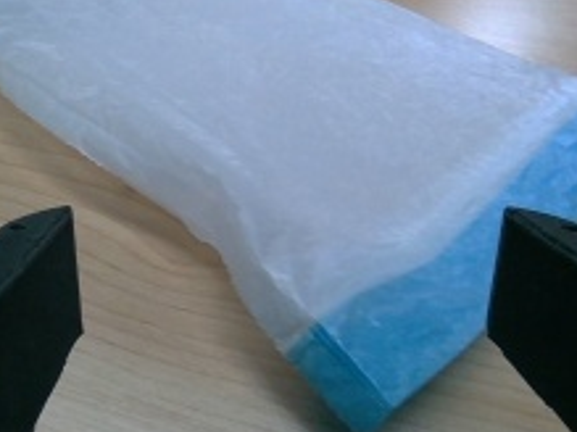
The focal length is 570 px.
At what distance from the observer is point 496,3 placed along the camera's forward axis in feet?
1.153

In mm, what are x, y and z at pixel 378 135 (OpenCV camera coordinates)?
(36, -33, 241)

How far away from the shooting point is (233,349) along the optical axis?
16.4cm

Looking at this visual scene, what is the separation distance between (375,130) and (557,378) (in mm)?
168

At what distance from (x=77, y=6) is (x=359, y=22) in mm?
161

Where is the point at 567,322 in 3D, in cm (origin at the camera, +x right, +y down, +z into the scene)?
(3.9, 1.5, 8.4)

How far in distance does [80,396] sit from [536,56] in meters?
0.272

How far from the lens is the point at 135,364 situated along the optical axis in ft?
0.517

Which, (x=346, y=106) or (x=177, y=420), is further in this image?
(x=346, y=106)

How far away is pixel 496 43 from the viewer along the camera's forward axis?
1.029 ft

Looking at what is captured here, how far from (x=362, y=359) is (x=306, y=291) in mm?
24

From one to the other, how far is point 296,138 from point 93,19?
0.496 ft

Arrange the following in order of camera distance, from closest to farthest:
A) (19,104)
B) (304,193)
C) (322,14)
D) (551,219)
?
(551,219) → (304,193) → (19,104) → (322,14)

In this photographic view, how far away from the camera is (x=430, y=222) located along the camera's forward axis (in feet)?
0.669

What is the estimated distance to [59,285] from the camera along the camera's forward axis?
8.6 cm

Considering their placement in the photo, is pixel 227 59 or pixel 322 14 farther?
pixel 322 14

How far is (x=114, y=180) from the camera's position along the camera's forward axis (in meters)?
0.213

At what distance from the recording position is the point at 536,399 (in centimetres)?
16.0

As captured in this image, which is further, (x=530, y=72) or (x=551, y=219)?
(x=530, y=72)

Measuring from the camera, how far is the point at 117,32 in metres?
0.298

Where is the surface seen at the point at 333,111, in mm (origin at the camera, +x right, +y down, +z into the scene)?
(19, -46, 253)

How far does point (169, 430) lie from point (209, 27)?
0.225 meters

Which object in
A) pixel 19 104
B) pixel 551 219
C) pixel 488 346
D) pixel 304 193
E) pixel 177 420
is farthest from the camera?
pixel 19 104
